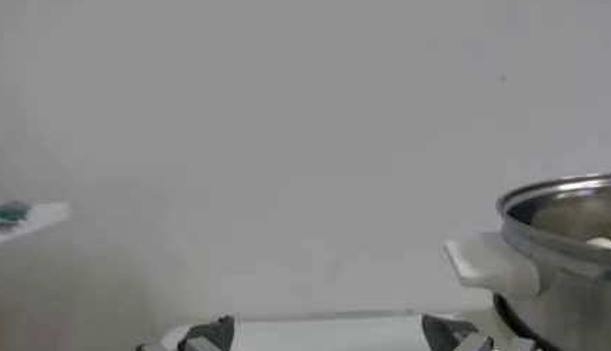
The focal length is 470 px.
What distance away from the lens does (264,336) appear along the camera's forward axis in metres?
0.635

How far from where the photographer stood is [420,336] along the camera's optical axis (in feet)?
1.974

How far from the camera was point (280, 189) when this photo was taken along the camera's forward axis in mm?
665

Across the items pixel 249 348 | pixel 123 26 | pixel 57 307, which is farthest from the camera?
pixel 57 307

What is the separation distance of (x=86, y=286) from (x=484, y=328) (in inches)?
23.15

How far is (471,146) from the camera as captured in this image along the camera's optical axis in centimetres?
63.4

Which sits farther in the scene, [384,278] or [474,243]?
[384,278]

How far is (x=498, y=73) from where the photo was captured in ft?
2.027

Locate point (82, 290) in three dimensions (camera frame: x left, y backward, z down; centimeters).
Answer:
(34.8, -71.4, 17.9)

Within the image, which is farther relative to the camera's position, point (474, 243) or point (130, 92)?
point (130, 92)

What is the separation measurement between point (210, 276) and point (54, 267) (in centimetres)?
24.6

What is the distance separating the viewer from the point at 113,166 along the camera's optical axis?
0.683 metres

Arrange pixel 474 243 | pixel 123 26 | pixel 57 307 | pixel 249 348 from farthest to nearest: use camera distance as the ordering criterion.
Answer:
1. pixel 57 307
2. pixel 123 26
3. pixel 249 348
4. pixel 474 243

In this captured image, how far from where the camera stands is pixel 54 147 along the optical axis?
68.6cm

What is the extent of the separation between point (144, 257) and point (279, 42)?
36.9 cm

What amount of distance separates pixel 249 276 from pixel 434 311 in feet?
0.911

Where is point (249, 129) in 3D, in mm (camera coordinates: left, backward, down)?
(78, -658, -63)

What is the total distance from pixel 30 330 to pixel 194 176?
1.247 ft

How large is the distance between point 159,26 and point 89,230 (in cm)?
31.4

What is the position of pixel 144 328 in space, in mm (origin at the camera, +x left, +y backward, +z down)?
(251, -714, 240)

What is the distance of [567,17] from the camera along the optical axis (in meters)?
0.601

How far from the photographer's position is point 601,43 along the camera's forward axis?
60.2 cm

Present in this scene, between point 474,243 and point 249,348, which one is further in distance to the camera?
point 249,348
